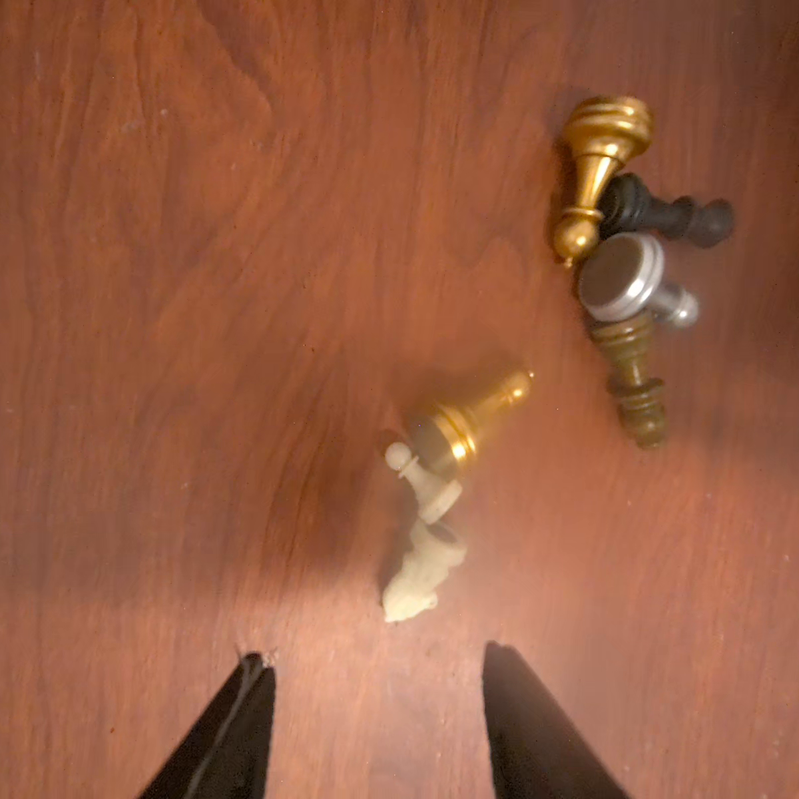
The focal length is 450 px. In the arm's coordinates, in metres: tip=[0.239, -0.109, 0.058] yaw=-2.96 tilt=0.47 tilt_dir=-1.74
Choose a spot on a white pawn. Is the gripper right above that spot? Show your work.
White pawn: pixel (435, 492)
Spot straight below the gripper: (360, 564)
Error right in the image ~ 0.021 m
Error up in the image ~ 0.025 m
Image right, in the arm's axes = (cos(yaw), sin(yaw)) = (cos(-2.96), sin(-2.96)) = (-0.984, -0.181)
Image up, in the arm's axes = (-sin(yaw), cos(yaw)) = (0.181, -0.984)
Move = error right * image right + error up * image up = 0.021 * (-0.984, -0.181) + 0.025 * (0.181, -0.984) = (-0.016, -0.028) m
New position = tip + move = (0.239, -0.109) + (-0.016, -0.028) = (0.223, -0.137) m
Distance to move = sqrt((-0.016)**2 + (-0.028)**2) = 0.032 m
Lined up (within 0.02 m)? 0.032 >= 0.02, so no
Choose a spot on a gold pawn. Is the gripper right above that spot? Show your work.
Gold pawn: pixel (621, 339)
Spot straight below the gripper: (360, 564)
Error right in the image ~ 0.082 m
Error up in the image ~ 0.067 m
Image right, in the arm's axes = (cos(yaw), sin(yaw)) = (cos(-2.96), sin(-2.96)) = (-0.984, -0.181)
Image up, in the arm's axes = (-sin(yaw), cos(yaw)) = (0.181, -0.984)
Move = error right * image right + error up * image up = 0.082 * (-0.984, -0.181) + 0.067 * (0.181, -0.984) = (-0.069, -0.081) m
New position = tip + move = (0.239, -0.109) + (-0.069, -0.081) = (0.170, -0.190) m
Distance to move = sqrt((-0.069)**2 + (-0.081)**2) = 0.106 m
Lined up (within 0.02 m)? 0.106 >= 0.02, so no
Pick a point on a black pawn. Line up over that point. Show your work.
Black pawn: pixel (688, 220)
Spot straight below the gripper: (360, 564)
Error right in the image ~ 0.104 m
Error up in the image ~ 0.104 m
Image right, in the arm's axes = (cos(yaw), sin(yaw)) = (cos(-2.96), sin(-2.96)) = (-0.984, -0.181)
Image up, in the arm's axes = (-sin(yaw), cos(yaw)) = (0.181, -0.984)
Move = error right * image right + error up * image up = 0.104 * (-0.984, -0.181) + 0.104 * (0.181, -0.984) = (-0.084, -0.121) m
New position = tip + move = (0.239, -0.109) + (-0.084, -0.121) = (0.155, -0.230) m
Distance to move = sqrt((-0.084)**2 + (-0.121)**2) = 0.147 m
Already lined up (within 0.02 m)? 0.147 >= 0.02, so no
